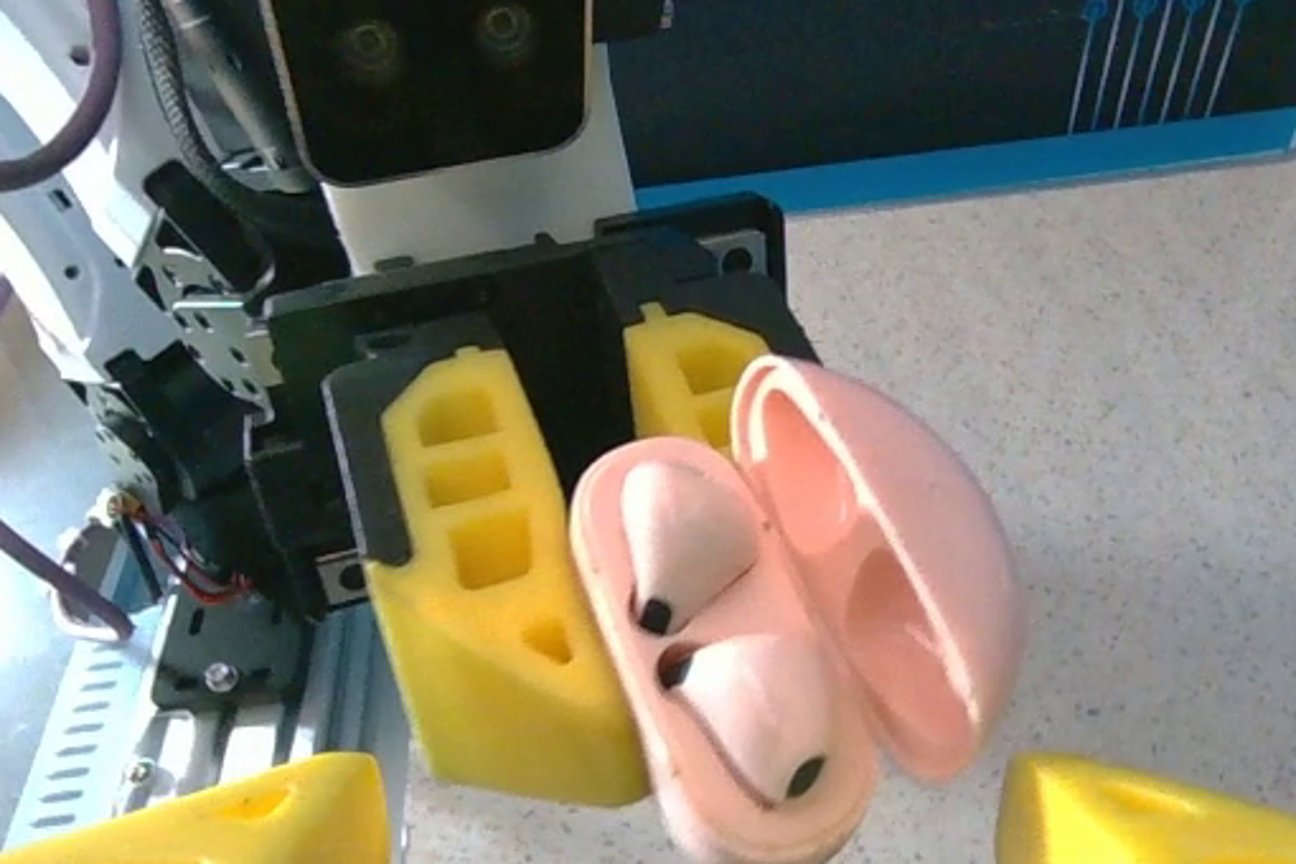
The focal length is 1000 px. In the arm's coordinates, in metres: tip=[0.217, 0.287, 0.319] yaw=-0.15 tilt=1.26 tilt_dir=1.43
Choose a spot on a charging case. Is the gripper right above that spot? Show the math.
Charging case: at (883, 560)
Spot straight below the gripper: (690, 816)
Gap right in the picture: about 0.020 m
Gap up in the picture: about 0.020 m
Picture right, in the arm's axes = (cos(yaw), sin(yaw)) = (cos(-0.15), sin(-0.15)) = (0.989, -0.149)
Picture up, in the arm's axes = (-sin(yaw), cos(yaw)) = (0.149, 0.989)
Move = gap right * picture right + gap up * picture up = 0.020 * (0.989, -0.149) + 0.020 * (0.149, 0.989) = (0.023, 0.017) m
Goal = tip + move = (0.217, 0.287) + (0.023, 0.017) = (0.240, 0.304) m
Distance to move = sqrt(0.023^2 + 0.017^2) = 0.029 m
Lined up (within 0.02 m)? 0.029 >= 0.02, so no
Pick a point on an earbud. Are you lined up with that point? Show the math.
Earbud: at (689, 524)
Spot straight below the gripper: (690, 816)
Gap right in the picture: about 0.001 m
Gap up in the picture: about 0.026 m
Picture right, in the arm's axes = (cos(yaw), sin(yaw)) = (cos(-0.15), sin(-0.15)) = (0.989, -0.149)
Picture up, in the arm's axes = (-sin(yaw), cos(yaw)) = (0.149, 0.989)
Move = gap right * picture right + gap up * picture up = 0.001 * (0.989, -0.149) + 0.026 * (0.149, 0.989) = (0.005, 0.026) m
Goal = tip + move = (0.217, 0.287) + (0.005, 0.026) = (0.222, 0.313) m
Distance to move = sqrt(0.005^2 + 0.026^2) = 0.026 m
Lined up (within 0.02 m)? 0.026 >= 0.02, so no
